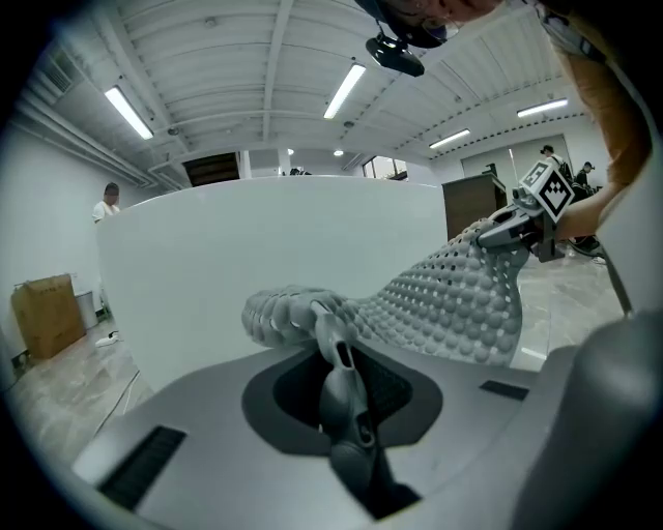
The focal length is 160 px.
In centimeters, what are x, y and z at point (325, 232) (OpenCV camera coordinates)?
(-2.4, -8.8, 42.2)

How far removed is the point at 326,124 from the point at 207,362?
395.9 centimetres

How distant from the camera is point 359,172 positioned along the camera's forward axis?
6.002 meters

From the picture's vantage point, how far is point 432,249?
657 mm

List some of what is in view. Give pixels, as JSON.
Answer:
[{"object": "mat", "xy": [444, 299]}]

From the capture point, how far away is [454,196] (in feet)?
3.686

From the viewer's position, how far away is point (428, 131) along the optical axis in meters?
2.913

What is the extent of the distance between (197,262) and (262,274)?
15.9cm

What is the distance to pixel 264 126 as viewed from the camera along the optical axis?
2.155 metres

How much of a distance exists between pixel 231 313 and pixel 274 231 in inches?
9.00

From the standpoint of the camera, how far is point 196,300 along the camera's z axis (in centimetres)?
29.9

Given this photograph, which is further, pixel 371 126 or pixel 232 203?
pixel 371 126

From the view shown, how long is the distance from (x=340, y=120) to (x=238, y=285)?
3.764m

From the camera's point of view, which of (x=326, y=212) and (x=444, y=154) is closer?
(x=326, y=212)

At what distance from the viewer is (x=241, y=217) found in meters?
0.330

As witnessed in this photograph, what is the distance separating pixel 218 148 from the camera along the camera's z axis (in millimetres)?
2255

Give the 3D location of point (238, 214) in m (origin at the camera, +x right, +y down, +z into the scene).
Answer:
(-0.224, -0.117, 0.326)

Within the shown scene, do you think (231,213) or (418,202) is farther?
(418,202)
